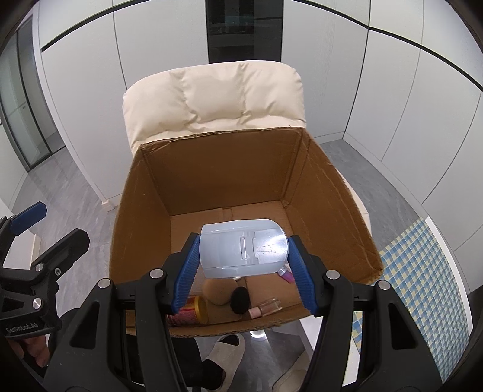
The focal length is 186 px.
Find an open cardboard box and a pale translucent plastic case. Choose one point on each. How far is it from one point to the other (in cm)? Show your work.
Open cardboard box: pixel (229, 168), depth ~ 35.2 cm
Pale translucent plastic case: pixel (244, 246), depth ~ 11.5 cm
Difference in the image plane ~ 8.1 cm
Depth difference = 35.2 - 11.5 = 23.7 cm
Total distance = sqrt(difference in the image plane**2 + depth difference**2) = sqrt(8.1**2 + 23.7**2) = 25.0 cm
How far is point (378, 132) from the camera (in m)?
1.064
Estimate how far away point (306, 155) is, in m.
0.323
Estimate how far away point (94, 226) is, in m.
0.868
